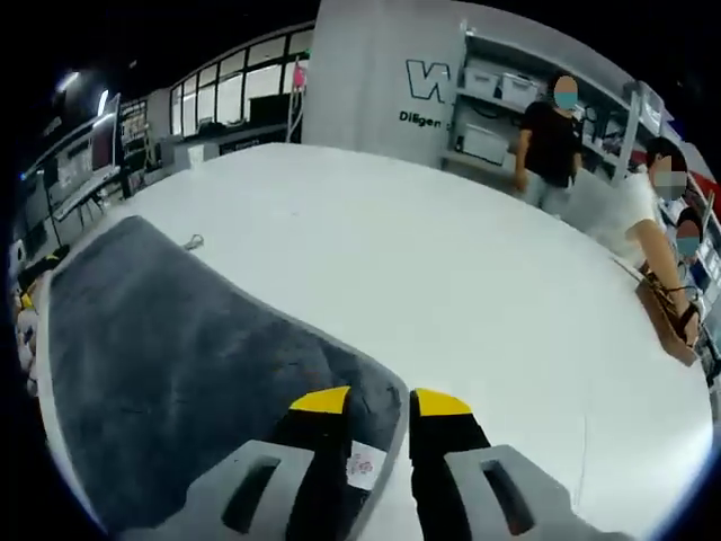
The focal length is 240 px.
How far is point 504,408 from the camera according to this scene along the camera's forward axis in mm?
163

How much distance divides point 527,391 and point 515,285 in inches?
6.70

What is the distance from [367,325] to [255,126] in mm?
2875

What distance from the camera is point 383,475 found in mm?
118

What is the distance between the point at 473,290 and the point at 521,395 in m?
0.144

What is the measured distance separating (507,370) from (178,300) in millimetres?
351

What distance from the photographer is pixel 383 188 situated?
1.703 feet

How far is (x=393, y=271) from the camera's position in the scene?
28.8 cm

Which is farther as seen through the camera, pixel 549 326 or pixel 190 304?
pixel 549 326

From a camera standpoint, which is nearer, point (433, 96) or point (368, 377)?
point (368, 377)

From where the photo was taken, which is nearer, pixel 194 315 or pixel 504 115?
pixel 194 315

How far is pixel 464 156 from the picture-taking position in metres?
1.715

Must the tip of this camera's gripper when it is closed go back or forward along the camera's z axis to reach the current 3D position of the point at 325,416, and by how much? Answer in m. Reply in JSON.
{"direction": "back", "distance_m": 0.049}

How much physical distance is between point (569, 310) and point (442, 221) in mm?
278

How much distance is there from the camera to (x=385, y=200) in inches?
18.25

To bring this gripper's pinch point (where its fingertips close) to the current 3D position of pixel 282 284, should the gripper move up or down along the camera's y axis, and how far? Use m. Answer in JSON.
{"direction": "up", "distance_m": 0.051}

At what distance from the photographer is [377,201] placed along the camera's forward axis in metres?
0.454

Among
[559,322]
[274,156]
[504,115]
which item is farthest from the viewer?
[504,115]

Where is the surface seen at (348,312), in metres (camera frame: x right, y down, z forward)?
(-0.024, 0.031, 0.228)

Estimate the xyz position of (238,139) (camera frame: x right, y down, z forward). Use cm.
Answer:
(-140.0, -146.3, 184.5)

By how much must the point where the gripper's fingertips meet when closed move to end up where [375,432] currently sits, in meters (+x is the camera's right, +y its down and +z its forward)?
(-0.010, 0.049, 0.013)

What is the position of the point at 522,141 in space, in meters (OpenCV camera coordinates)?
(0.945, -0.890, 1.110)

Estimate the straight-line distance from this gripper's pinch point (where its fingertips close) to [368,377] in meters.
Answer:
0.052

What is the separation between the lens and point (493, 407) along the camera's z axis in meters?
0.164

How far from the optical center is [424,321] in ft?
0.761

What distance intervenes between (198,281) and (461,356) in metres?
0.294

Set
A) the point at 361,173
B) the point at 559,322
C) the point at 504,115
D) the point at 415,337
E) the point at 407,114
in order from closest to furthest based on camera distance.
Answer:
the point at 415,337 < the point at 559,322 < the point at 361,173 < the point at 504,115 < the point at 407,114
